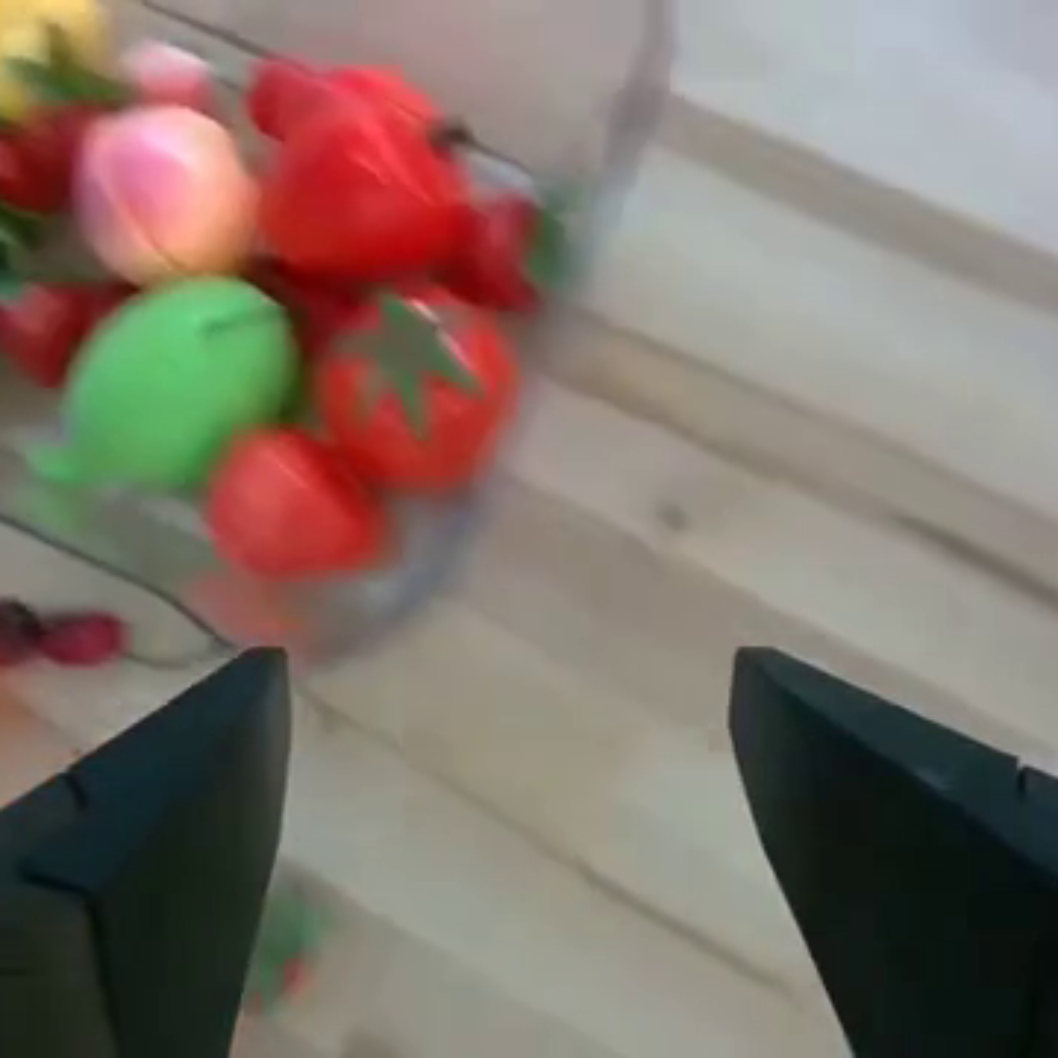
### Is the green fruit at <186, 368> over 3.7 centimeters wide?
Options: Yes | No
Yes

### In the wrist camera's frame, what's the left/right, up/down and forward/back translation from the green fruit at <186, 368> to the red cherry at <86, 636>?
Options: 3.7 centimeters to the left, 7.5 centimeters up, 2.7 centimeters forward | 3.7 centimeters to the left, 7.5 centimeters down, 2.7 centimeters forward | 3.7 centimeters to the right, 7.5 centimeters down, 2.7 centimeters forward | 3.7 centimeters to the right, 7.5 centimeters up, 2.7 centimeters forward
3.7 centimeters to the left, 7.5 centimeters down, 2.7 centimeters forward

